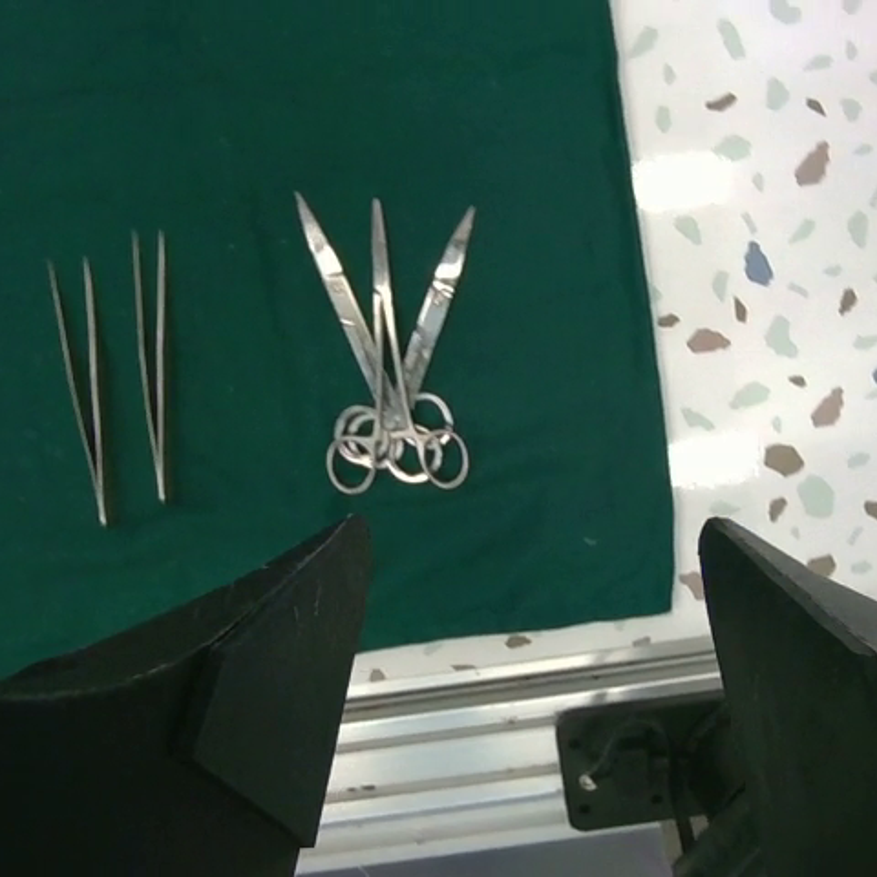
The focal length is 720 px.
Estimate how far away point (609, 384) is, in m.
0.36
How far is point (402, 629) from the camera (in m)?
0.38
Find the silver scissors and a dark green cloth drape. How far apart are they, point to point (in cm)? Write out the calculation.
Silver scissors: pixel (377, 437), depth ≈ 35.7 cm
Dark green cloth drape: pixel (101, 119), depth ≈ 33.2 cm
Gap in the image plane ≈ 19.3 cm
Depth gap = 35.7 - 33.2 = 2.5 cm
Straight-line distance = sqrt(gap in the image plane^2 + depth gap^2) = sqrt(19.3^2 + 2.5^2) = 19.5 cm
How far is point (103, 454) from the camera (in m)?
0.36
